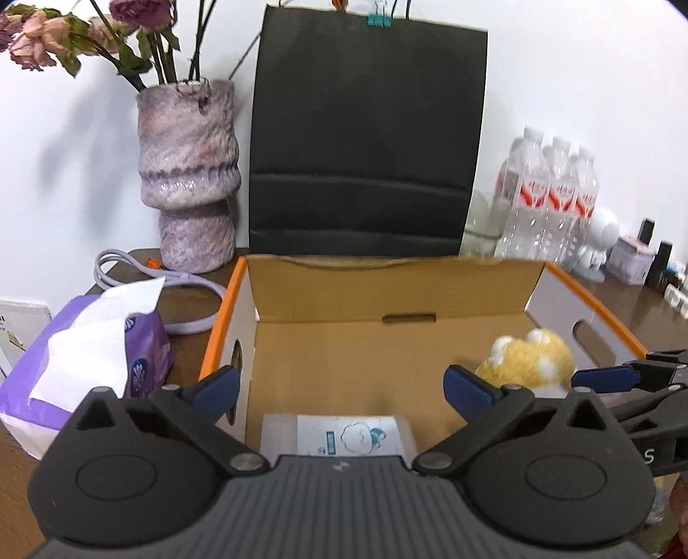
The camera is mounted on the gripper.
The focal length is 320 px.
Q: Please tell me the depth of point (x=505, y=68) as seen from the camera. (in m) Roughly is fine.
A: About 0.36 metres.
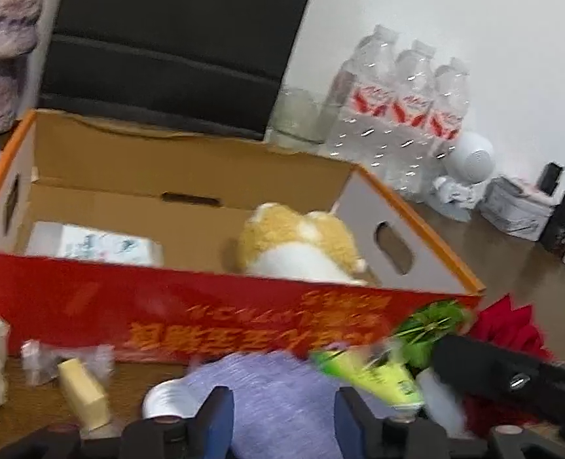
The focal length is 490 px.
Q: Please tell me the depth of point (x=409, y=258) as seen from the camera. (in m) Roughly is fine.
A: About 0.41 metres.
